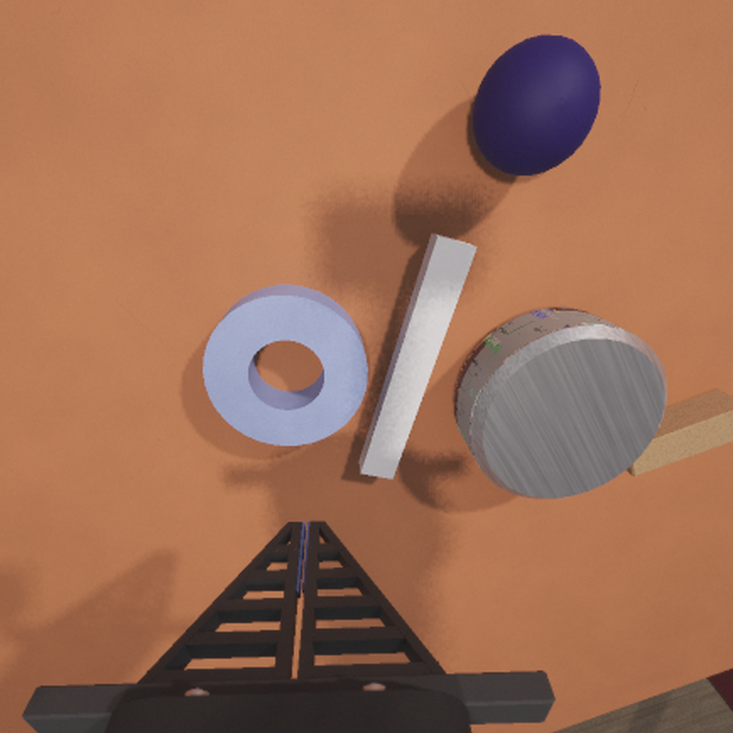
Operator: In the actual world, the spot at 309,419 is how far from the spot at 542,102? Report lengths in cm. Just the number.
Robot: 14.0
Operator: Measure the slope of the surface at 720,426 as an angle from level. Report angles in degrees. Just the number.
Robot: 1
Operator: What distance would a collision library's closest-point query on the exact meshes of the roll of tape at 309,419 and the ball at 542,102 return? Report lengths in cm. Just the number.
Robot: 7.6
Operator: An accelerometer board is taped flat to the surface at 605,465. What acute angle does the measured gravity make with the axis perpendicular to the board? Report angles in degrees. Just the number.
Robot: 0
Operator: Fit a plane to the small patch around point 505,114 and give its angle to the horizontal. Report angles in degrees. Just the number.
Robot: 47
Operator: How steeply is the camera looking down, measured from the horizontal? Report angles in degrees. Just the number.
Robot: 67
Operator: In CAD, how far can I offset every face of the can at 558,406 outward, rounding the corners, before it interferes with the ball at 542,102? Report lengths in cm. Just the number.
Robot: 5.6
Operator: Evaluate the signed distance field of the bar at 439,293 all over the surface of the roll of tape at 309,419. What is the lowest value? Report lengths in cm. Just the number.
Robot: 1.1
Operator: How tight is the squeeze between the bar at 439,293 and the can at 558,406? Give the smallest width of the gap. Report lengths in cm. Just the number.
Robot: 1.6
